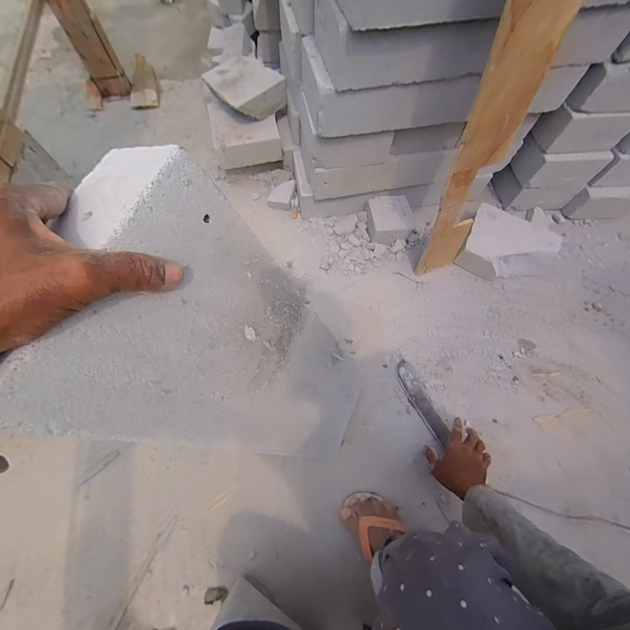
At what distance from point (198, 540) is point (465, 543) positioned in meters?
0.59

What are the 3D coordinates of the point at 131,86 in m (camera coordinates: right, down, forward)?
(-0.780, -0.973, 1.221)

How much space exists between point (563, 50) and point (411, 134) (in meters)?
0.33

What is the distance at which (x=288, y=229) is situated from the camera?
93.2 cm

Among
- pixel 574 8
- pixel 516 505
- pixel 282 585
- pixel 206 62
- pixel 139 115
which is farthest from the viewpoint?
pixel 206 62

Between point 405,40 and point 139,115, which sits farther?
point 139,115

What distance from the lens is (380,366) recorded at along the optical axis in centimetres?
76.1

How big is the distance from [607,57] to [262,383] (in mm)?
985

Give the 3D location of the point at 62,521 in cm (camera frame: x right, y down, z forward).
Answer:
(-54.0, 44.1, 61.4)

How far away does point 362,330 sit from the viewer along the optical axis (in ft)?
2.60

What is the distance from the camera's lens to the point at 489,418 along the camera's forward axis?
0.72 meters

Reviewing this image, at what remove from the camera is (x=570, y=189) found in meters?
0.91

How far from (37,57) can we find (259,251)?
2.01 metres

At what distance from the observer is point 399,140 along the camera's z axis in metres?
0.72

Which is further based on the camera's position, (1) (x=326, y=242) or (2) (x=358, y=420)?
(1) (x=326, y=242)

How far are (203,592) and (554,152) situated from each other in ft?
4.46

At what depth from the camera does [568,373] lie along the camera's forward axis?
2.546 ft

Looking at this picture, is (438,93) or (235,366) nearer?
(235,366)

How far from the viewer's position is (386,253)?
0.89 metres

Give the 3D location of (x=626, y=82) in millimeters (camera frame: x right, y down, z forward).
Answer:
(714, -533, 660)

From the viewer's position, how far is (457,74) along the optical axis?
57.2 cm

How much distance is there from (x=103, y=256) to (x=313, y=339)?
0.31m

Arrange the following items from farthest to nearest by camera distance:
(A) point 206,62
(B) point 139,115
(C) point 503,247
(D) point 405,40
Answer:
(A) point 206,62, (B) point 139,115, (C) point 503,247, (D) point 405,40
